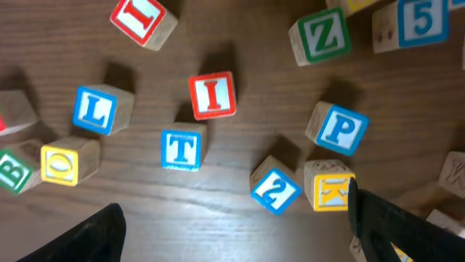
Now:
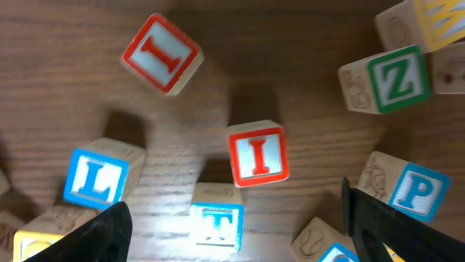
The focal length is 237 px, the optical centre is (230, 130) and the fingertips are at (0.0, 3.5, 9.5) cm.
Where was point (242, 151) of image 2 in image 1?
[199, 91]
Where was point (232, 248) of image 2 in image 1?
[193, 167]
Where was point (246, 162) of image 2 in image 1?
[203, 100]
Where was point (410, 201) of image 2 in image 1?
[335, 137]
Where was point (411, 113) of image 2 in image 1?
[353, 69]
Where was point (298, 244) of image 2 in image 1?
[253, 175]
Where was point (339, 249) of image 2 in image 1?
[278, 173]
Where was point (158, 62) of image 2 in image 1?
[136, 20]
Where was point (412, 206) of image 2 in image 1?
[337, 141]
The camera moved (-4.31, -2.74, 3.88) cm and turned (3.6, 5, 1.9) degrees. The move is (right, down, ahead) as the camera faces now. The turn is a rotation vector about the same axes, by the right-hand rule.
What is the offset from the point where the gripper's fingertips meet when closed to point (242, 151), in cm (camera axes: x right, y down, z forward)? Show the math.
In image 1: (199, 91)
Lens distortion: small
Corrected for the turn = (199, 91) rotated by (-3.6, -5, -1.9) degrees = (177, 107)
Disparity in x = 177 − 242 = -65 px
Pixels from centre = 177 − 230 = -53 px
Depth = (focal length × move right − pixels from centre × move ahead) ÷ disparity = (237 × (-4.31) − (-53) × 3.88) ÷ (-65) = (-1021.47 − (-205.64)) ÷ (-65) = -815.83 ÷ (-65) = 12.6 cm
Right of the camera = (x − centre x) × depth ÷ focal length = (242 − 230) × 12.6 ÷ 237 = 0.6 cm
Down from the camera = (y − centre y) × depth ÷ focal length = (151 − 130) × 12.6 ÷ 237 = 1.1 cm
Offset = (right, down, depth) − fingertips = (0.6, 1.1, 12.6) − (0.0, 3.5, 9.5) = (0.6, -2.4, 3.1) cm
Would the fingertips close on that exact spot? no
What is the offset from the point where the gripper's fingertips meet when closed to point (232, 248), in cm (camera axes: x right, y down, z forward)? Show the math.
In image 1: (193, 167)
Lens distortion: small
Corrected for the turn = (193, 167) rotated by (-3.6, -5, -1.9) degrees = (172, 185)
Disparity in y = 185 − 248 = -63 px
Pixels from centre = 185 − 130 = 55 px
Depth = (focal length × move down − pixels from centre × move ahead) ÷ disparity = (237 × (-2.74) − 55 × 3.88) ÷ (-63) = (-649.38 − 213.4) ÷ (-63) = -862.78 ÷ (-63) = 13.7 cm
Right of the camera = (x − centre x) × depth ÷ focal length = (232 − 230) × 13.7 ÷ 237 = 0.1 cm
Down from the camera = (y − centre y) × depth ÷ focal length = (248 − 130) × 13.7 ÷ 237 = 6.8 cm
Offset = (right, down, depth) − fingertips = (0.1, 6.8, 13.7) − (0.0, 3.5, 9.5) = (0.1, 3.3, 4.2) cm
Would the fingertips close on that exact spot? no
